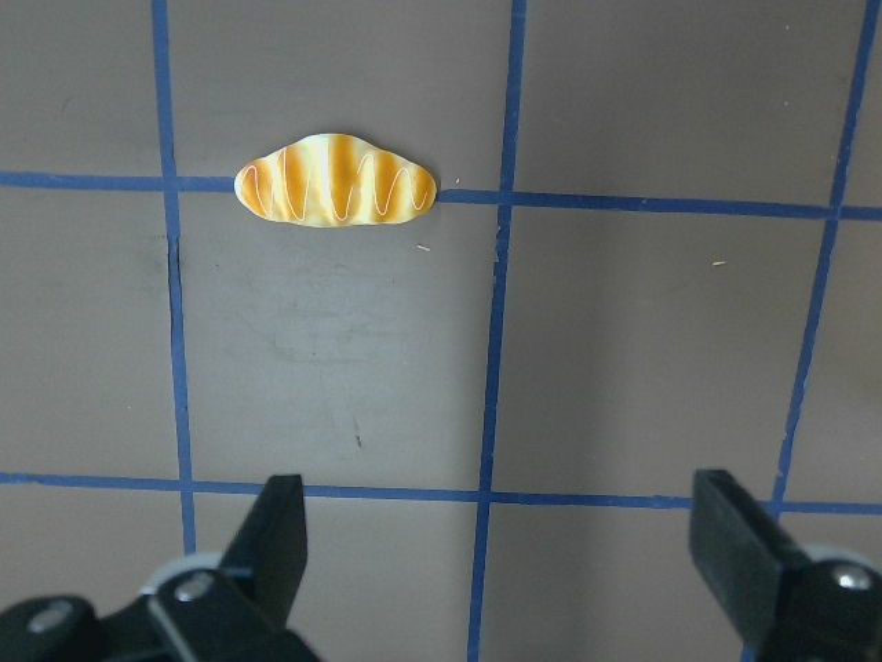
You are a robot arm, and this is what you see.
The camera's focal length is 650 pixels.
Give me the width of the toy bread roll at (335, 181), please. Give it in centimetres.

6.0cm

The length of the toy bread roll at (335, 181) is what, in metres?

0.133m

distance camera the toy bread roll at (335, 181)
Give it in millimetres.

420mm

